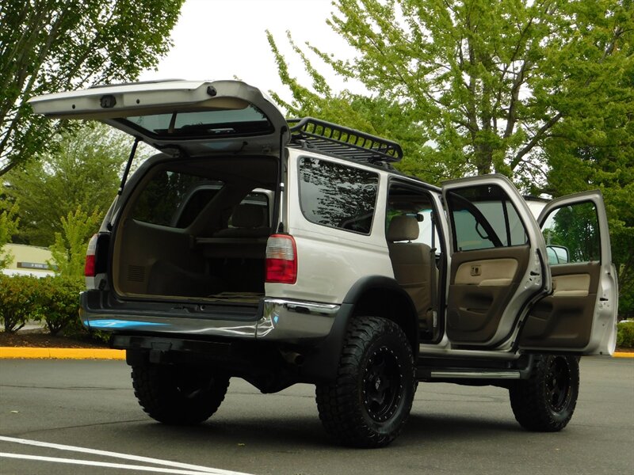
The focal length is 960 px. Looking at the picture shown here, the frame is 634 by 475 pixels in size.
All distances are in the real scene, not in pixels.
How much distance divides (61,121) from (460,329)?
39.2ft

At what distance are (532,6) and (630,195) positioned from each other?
15.4ft

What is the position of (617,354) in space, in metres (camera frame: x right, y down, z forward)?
(7.14, 2.78, 22.88)

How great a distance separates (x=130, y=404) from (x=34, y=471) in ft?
12.3

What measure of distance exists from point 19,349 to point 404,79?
10752mm

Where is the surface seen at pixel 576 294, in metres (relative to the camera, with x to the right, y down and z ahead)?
(2.18, 0.48, 8.09)

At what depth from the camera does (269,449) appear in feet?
20.9

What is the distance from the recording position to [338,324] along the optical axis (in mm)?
6223

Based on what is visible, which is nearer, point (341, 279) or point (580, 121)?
point (341, 279)

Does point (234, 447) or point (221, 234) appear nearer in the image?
point (234, 447)

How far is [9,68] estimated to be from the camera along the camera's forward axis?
17.0 meters

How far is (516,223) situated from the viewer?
793 centimetres

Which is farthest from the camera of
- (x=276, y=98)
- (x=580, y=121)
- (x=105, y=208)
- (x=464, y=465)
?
(x=105, y=208)

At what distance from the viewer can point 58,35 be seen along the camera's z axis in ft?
58.4

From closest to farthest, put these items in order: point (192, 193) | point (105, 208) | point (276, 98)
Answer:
point (192, 193) → point (276, 98) → point (105, 208)

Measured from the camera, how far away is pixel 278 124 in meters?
6.31

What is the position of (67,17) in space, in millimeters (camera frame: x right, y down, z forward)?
(-4546, -4011, 17562)

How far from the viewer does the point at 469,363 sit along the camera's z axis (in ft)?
25.1

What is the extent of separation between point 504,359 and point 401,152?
1926mm

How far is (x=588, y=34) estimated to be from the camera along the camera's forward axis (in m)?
21.0

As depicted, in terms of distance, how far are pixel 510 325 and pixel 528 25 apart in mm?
14097

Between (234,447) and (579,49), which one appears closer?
(234,447)

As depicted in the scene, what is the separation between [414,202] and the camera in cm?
814
